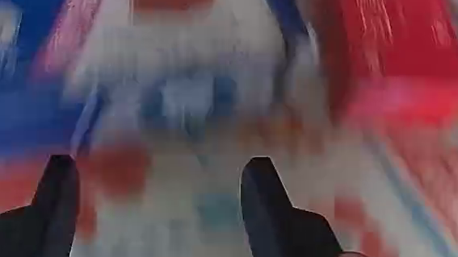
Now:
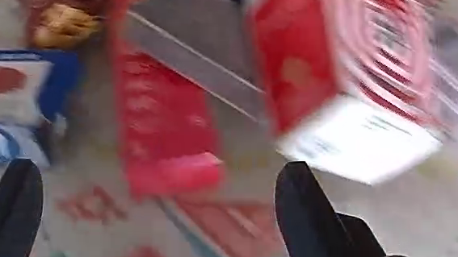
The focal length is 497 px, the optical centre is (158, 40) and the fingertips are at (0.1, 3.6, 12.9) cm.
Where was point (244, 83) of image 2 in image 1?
out of view
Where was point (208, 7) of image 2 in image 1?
out of view
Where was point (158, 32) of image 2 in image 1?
out of view
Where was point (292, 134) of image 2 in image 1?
out of view
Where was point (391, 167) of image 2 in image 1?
out of view
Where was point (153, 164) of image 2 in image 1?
[381, 81]
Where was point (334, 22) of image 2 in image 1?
out of view
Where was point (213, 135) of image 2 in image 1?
out of view
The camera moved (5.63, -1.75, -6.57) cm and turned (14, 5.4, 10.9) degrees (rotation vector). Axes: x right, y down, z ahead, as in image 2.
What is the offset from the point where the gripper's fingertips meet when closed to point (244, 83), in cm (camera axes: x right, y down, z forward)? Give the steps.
Match in image 1: out of view, so can't triangulate
Depth by eye ≈ 20.0 cm
Right of the camera = (x - centre x) · depth / focal length = (244 - 158) · 20.0 / 497 = 3.5 cm
Down from the camera = (y - centre y) · depth / focal length = (83 - 40) · 20.0 / 497 = 1.7 cm
From the fingertips = (right, down, depth) - fingertips = (3.5, 1.7, 20.0) - (0.1, 3.6, 12.9) = (3.4, -1.9, 7.1) cm
Is that point where the fingertips would close? no
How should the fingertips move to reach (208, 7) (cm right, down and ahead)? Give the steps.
Match in image 1: out of view, so can't triangulate
Depth by eye ≈ 22.5 cm
Right of the camera = (x - centre x) · depth / focal length = (208 - 158) · 22.5 / 497 = 2.3 cm
Down from the camera = (y - centre y) · depth / focal length = (7 - 40) · 22.5 / 497 = -1.5 cm
From the fingertips = (right, down, depth) - fingertips = (2.3, -1.5, 22.5) - (0.1, 3.6, 12.9) = (2.2, -5.1, 9.6) cm
Is that point where the fingertips would close? no
